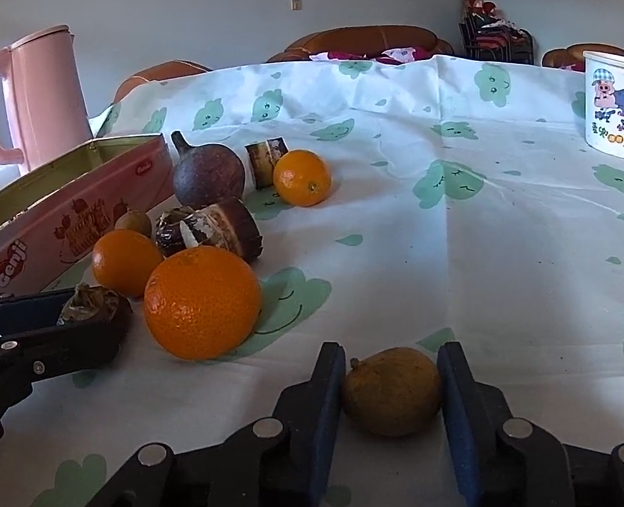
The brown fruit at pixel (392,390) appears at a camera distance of 94 millimeters.
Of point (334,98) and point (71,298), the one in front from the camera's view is point (71,298).
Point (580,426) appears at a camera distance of 89 millimeters.
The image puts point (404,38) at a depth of 3056 millimeters.
